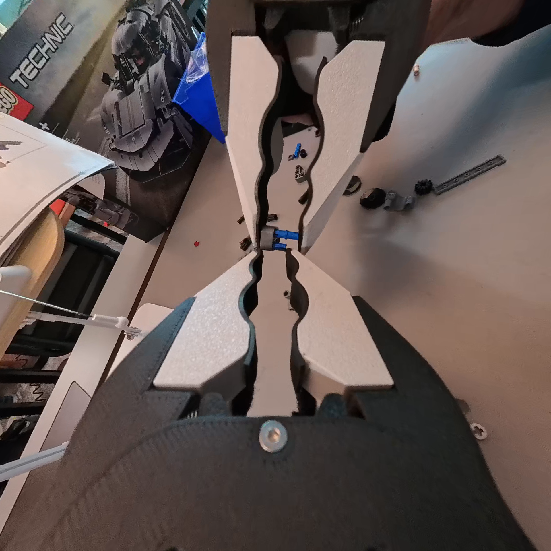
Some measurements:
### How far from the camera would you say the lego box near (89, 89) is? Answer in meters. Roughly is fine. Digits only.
0.33

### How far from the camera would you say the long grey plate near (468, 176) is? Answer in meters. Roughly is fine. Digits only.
0.19

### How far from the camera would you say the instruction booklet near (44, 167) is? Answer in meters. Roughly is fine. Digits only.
0.22

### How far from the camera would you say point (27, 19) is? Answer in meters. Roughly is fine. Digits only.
0.28

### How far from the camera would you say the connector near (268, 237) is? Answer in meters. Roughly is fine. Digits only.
0.14

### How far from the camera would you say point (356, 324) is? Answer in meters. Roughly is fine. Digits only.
0.08

